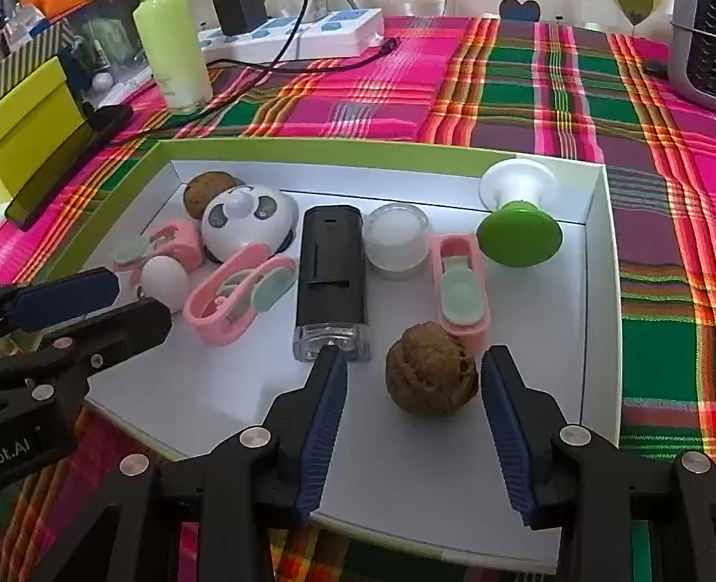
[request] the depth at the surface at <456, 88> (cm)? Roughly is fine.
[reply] The surface at <456, 88> sits about 26 cm away.
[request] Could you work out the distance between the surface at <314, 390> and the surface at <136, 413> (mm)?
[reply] Looks like 108 mm.
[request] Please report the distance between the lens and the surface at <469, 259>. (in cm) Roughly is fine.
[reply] Looks like 15 cm.
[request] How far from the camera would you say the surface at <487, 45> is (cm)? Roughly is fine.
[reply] Looks like 31 cm.
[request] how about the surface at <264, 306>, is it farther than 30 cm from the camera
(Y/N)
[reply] N
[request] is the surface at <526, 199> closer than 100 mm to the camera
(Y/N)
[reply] N
